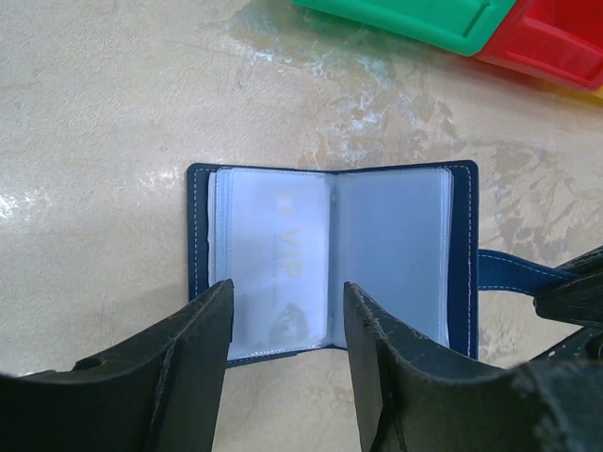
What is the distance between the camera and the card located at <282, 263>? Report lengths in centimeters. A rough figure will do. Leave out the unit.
19
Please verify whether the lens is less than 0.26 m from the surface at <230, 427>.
Yes.
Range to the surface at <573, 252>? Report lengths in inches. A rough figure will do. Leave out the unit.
12
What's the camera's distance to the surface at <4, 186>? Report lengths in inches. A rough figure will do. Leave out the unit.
6
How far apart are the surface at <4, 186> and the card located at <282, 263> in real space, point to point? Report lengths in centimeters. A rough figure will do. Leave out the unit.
12
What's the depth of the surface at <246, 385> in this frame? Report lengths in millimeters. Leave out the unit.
197
